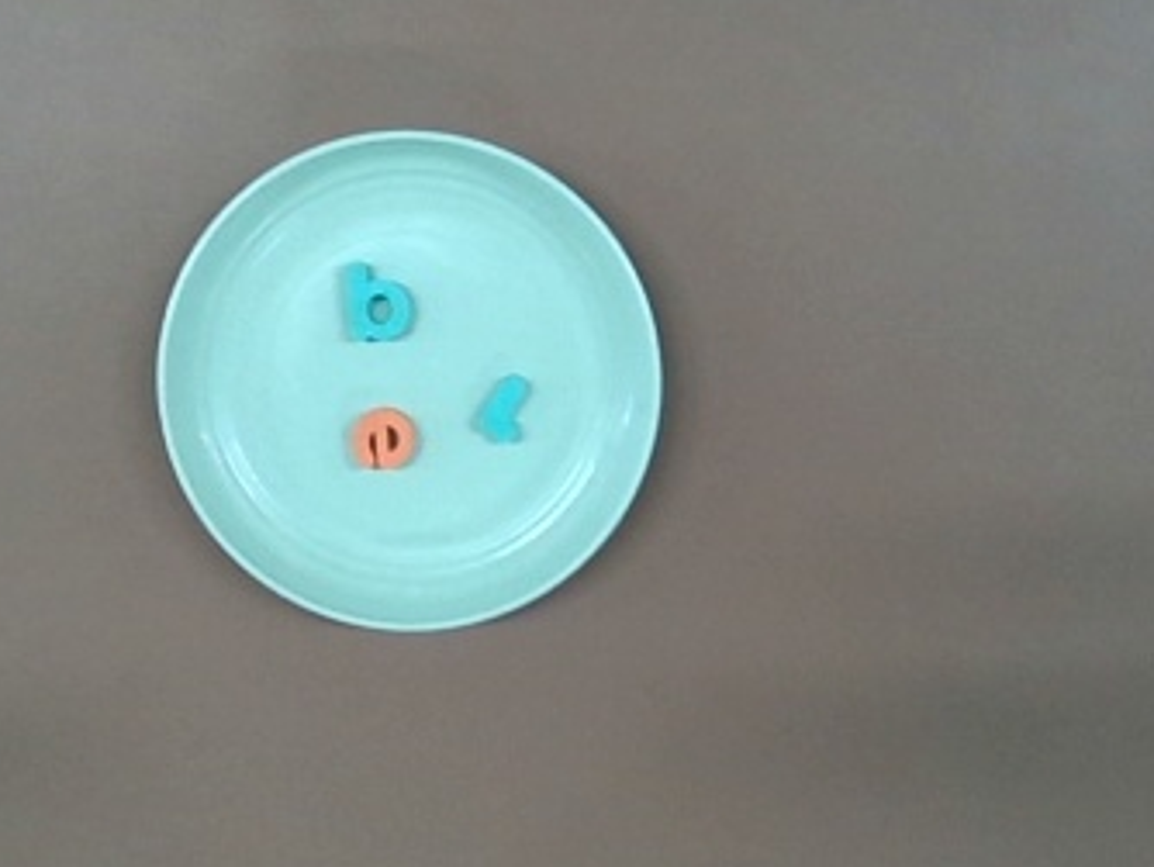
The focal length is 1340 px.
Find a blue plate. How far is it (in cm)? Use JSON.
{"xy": [409, 343], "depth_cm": 54.4}
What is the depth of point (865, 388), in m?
0.540
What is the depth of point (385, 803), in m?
0.578
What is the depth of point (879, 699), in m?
0.557
